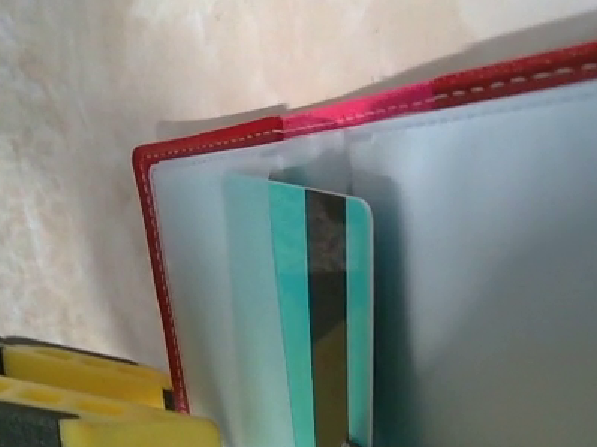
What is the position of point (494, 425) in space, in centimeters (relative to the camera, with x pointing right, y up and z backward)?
(3.0, -3.0, -8.4)

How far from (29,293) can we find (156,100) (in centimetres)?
21.2

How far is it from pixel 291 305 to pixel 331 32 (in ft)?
0.16

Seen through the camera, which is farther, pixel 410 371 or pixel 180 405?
pixel 180 405

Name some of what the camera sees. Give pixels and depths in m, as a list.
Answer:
- teal credit card (320, 332): 0.097 m

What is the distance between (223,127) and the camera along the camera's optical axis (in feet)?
0.45

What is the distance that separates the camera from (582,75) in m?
0.07

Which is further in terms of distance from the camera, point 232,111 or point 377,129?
point 232,111

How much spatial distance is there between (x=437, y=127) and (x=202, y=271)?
7.4cm

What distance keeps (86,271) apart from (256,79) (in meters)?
0.15

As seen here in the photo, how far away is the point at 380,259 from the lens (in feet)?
0.32

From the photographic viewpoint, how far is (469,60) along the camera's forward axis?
0.270ft

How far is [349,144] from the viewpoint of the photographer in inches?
4.03

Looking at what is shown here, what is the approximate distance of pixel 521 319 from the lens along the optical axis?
7.8 cm

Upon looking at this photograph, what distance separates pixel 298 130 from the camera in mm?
114

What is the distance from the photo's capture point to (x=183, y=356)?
0.16 meters

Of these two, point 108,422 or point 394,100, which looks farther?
point 108,422

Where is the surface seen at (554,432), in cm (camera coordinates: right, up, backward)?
(3.5, -2.9, -7.6)
